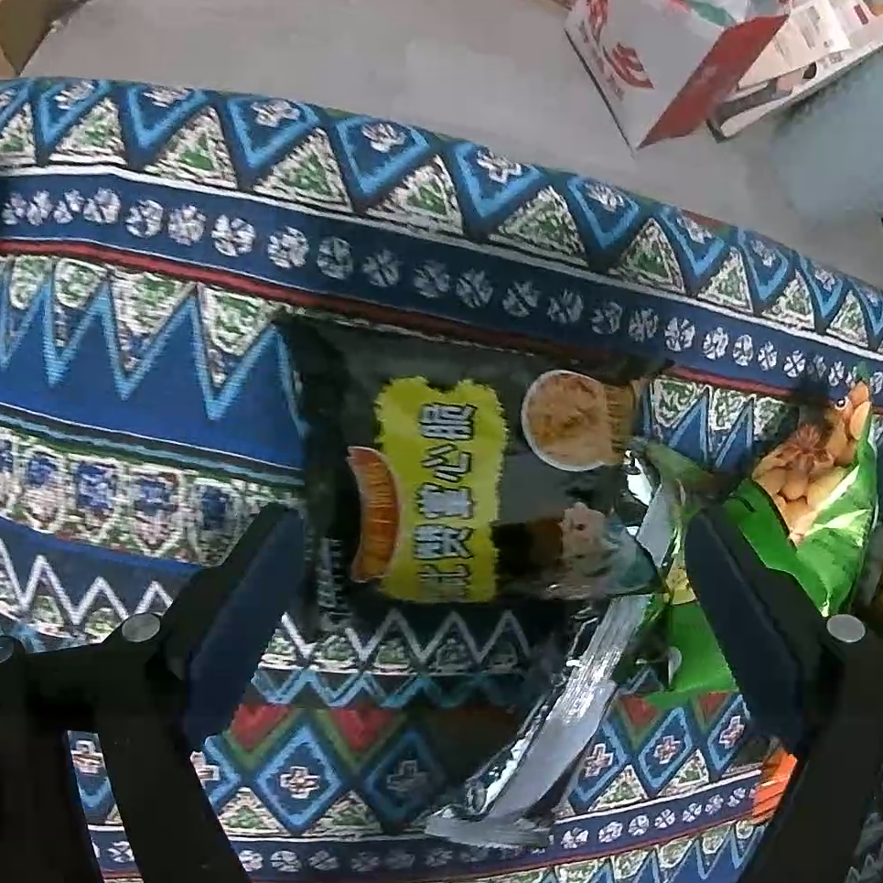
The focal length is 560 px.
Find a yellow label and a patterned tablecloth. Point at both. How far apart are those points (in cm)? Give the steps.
Yellow label: at (440, 485), depth ≈ 12.4 cm
Patterned tablecloth: at (147, 311), depth ≈ 13.4 cm
Difference in the image plane ≈ 9.3 cm
Depth difference = 13.4 - 12.4 = 1.0 cm
Straight-line distance = √(difference in the image plane² + depth difference²) = √(9.3² + 1.0²) = 9.4 cm
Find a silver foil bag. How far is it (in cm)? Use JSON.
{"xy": [569, 713], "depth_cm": 14.7}
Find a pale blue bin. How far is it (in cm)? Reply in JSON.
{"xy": [878, 128], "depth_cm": 51.8}
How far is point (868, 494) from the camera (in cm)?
15.1
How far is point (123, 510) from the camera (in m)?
0.126
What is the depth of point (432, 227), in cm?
16.0
